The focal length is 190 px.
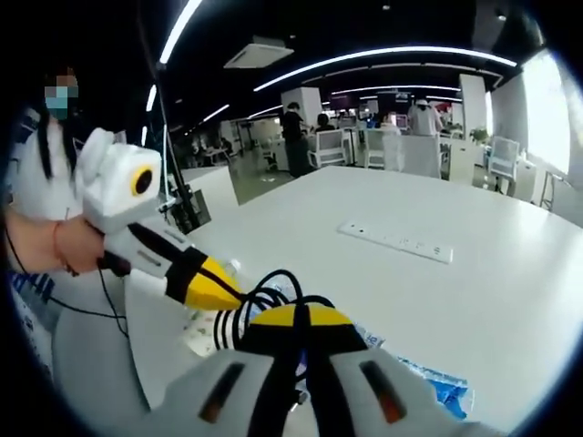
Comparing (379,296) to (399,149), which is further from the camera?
(399,149)

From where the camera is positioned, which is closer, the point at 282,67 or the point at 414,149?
the point at 414,149

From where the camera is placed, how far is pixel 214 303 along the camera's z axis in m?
0.14

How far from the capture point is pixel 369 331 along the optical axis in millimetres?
235

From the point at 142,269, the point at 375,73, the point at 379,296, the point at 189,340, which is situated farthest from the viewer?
the point at 375,73

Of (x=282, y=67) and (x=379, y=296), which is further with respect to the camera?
(x=282, y=67)

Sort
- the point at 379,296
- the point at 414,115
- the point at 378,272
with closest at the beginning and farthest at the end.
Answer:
the point at 379,296
the point at 378,272
the point at 414,115

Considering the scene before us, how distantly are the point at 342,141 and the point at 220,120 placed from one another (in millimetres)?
4046

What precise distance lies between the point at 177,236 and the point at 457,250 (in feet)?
1.69

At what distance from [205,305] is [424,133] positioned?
2.69 meters

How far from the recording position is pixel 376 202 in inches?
23.57

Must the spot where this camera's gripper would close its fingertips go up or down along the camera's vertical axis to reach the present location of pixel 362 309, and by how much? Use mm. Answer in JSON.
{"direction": "down", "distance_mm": 88}

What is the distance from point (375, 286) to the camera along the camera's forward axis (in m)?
0.31

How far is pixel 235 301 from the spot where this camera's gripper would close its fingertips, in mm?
70

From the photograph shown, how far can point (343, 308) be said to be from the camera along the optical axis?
0.28 meters

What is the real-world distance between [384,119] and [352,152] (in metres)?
1.06

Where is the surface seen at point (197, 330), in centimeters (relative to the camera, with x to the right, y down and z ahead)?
(-14.7, 15.7, 21.2)

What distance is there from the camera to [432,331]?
0.652 feet

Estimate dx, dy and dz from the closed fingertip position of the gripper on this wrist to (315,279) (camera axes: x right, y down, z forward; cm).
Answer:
(2.0, 5.7, 22.6)

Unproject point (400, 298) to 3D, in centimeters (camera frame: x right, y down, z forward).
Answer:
(17.1, 13.0, 27.3)

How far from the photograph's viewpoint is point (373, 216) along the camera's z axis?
52.4 cm

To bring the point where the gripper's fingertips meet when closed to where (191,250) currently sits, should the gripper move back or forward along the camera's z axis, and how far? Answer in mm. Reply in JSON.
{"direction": "forward", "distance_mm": 32}

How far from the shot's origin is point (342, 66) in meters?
3.78

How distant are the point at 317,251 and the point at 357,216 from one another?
0.620ft

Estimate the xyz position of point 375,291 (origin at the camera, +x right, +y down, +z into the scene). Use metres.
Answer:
(0.133, 0.123, 0.300)

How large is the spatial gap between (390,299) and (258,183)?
389.3 centimetres

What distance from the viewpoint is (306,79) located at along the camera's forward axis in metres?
4.49
